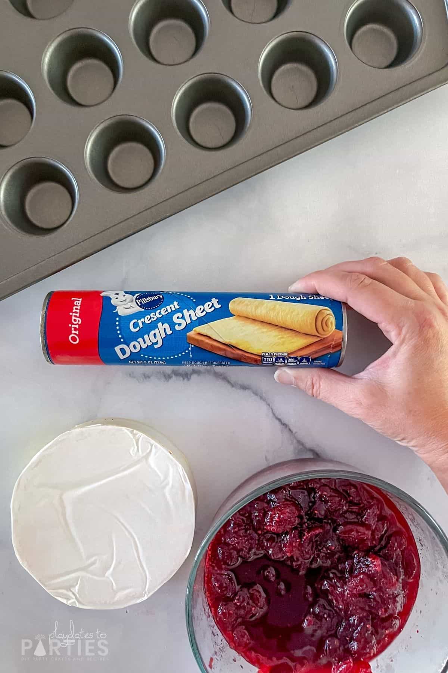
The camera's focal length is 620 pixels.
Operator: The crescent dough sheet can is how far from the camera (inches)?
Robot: approximately 15.2 in
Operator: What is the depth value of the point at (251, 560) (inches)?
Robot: approximately 14.9 in
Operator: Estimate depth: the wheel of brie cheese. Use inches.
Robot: approximately 15.6 in
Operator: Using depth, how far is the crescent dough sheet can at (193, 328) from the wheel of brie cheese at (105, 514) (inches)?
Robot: approximately 5.2 in
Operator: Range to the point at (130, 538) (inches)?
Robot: approximately 15.6 in
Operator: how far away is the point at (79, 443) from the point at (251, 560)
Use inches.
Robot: approximately 5.1 in
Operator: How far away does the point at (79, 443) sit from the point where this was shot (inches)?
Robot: approximately 15.6 in
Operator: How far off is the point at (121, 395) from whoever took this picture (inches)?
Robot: approximately 17.4 in
